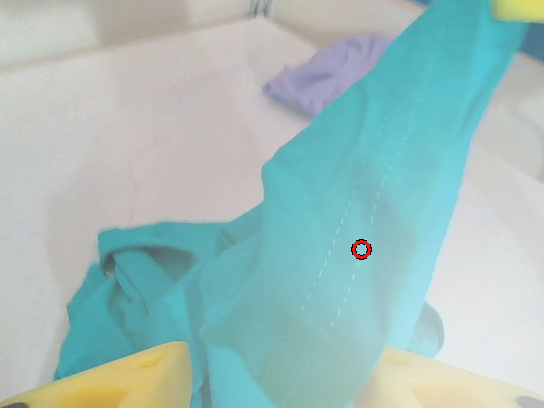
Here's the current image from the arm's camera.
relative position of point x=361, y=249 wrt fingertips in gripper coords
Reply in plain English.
Measured from the fingertips in the gripper frame, point x=361, y=249 lies 1.8 cm right, 3.3 cm up and 0.2 cm back.
